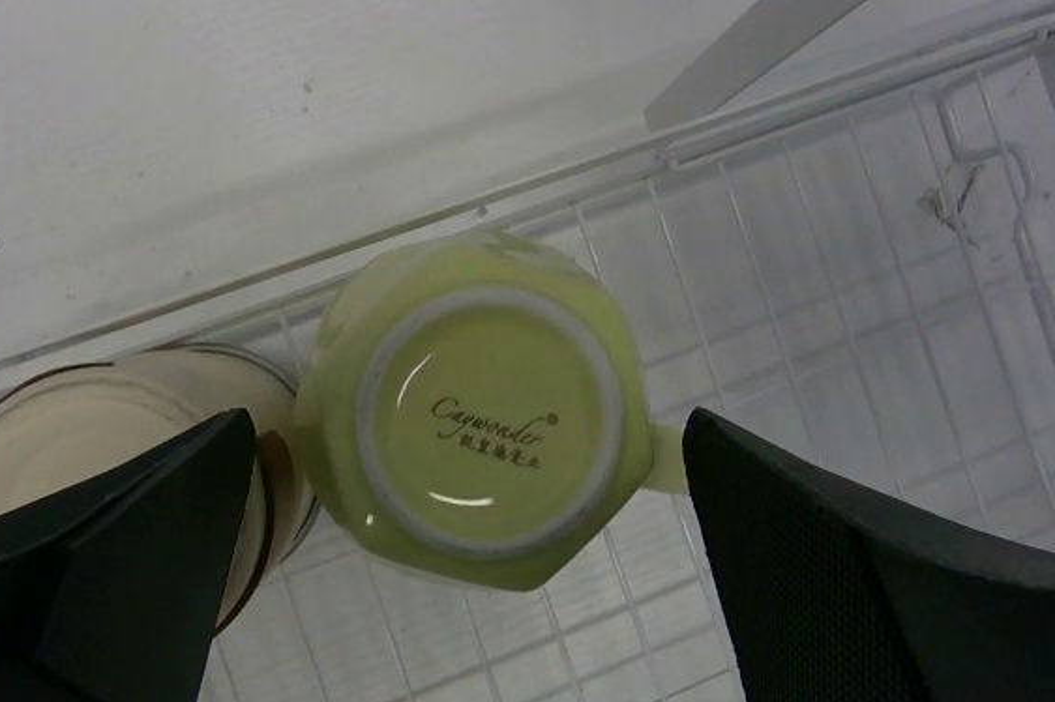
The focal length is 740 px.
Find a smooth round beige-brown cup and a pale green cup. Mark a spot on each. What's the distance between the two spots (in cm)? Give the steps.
Smooth round beige-brown cup: pixel (70, 425), depth ≈ 14.9 cm
Pale green cup: pixel (475, 435), depth ≈ 13.1 cm
Difference across the image ≈ 8.2 cm
Depth difference = 14.9 − 13.1 = 1.8 cm
Straight-line distance = √(difference across the image² + depth difference²) = √(8.2² + 1.8²) = 8.4 cm
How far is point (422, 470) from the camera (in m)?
0.130
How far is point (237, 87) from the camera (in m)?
0.284
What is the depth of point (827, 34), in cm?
31.2
